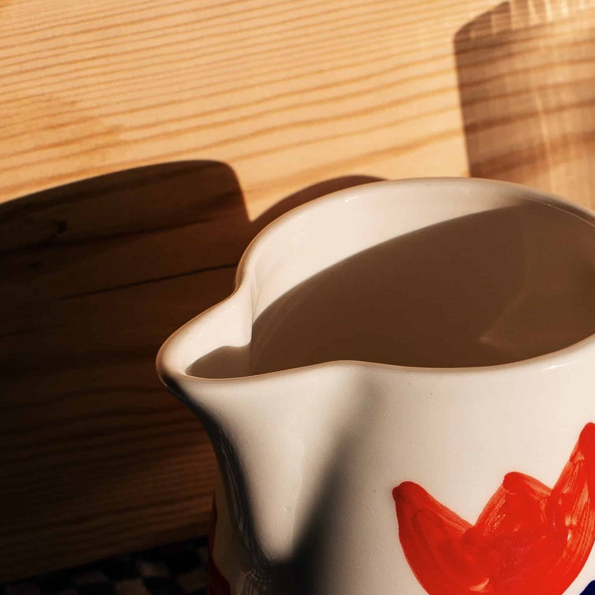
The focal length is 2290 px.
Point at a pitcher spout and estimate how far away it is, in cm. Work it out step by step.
Pixel: (260, 422)
Edges: (211, 309), (307, 528)
Span in pixels = √((307 - 211)² + (528 - 309)²) = 239 px
Physical span ≈ 5.0 cm
Distance from the camera = focal length × physical span / span in pixels = 2290 × 5.0 / 239 = 47.9 cm
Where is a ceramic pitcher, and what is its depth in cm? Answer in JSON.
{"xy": [450, 517], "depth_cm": 48.5}
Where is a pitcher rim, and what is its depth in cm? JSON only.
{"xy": [414, 369], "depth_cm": 47.3}
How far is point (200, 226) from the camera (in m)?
0.605
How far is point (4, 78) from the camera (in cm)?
56.8
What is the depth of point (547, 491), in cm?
48.9
